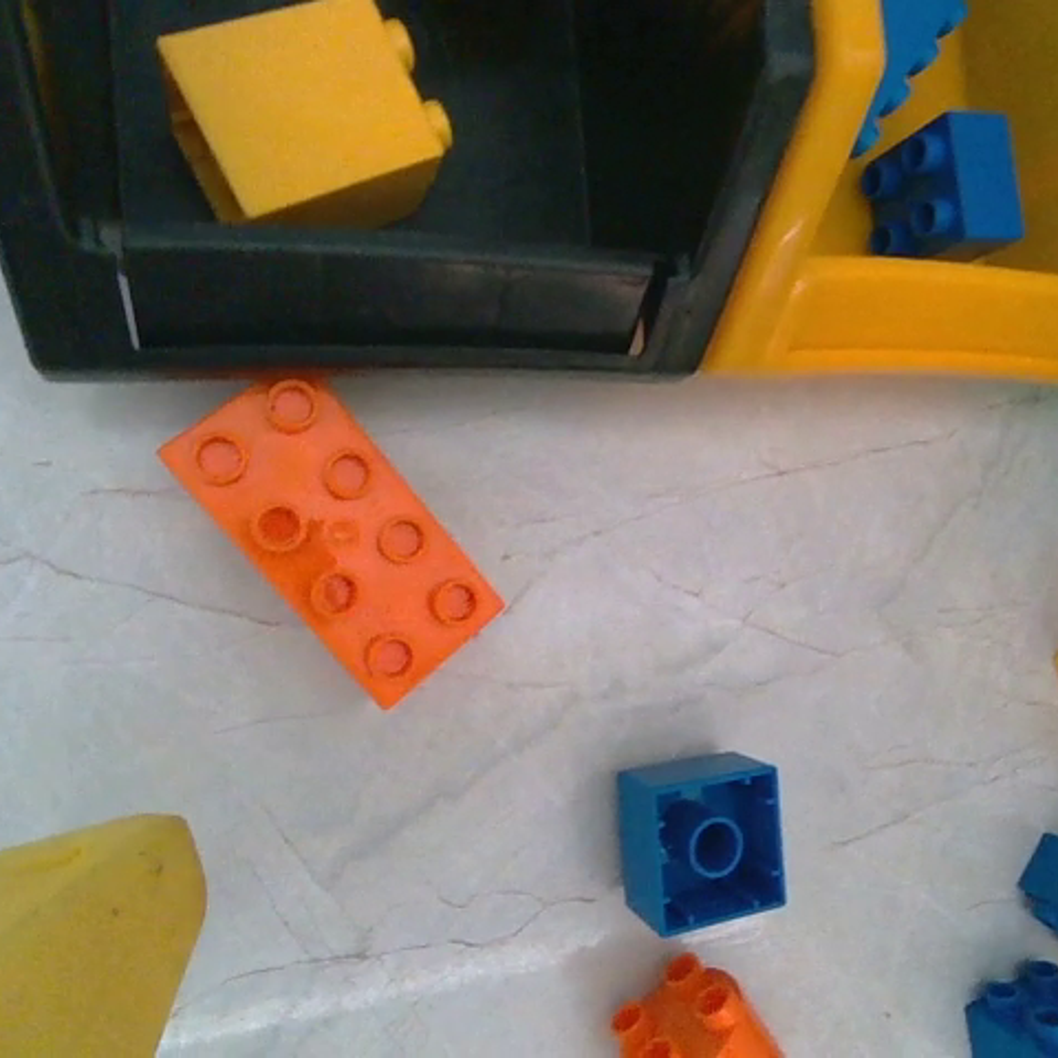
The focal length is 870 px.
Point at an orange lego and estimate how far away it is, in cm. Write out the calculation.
Location: (331, 536)
Opposite edges: (225, 403), (448, 657)
Size in pixels = √((448 − 225)² + (657 − 403)²) = 338 px
Physical size ≈ 6.2 cm
Depth = focal length × physical size / size in pixels = 870 × 6.2 / 338 = 16.0 cm
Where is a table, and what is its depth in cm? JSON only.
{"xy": [814, 554], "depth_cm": 22.9}
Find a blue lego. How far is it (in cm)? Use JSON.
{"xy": [702, 843], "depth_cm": 19.4}
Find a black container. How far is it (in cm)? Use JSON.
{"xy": [65, 331], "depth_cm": 13.2}
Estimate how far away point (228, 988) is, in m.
0.169
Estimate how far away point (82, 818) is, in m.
0.161
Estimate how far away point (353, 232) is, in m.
0.144
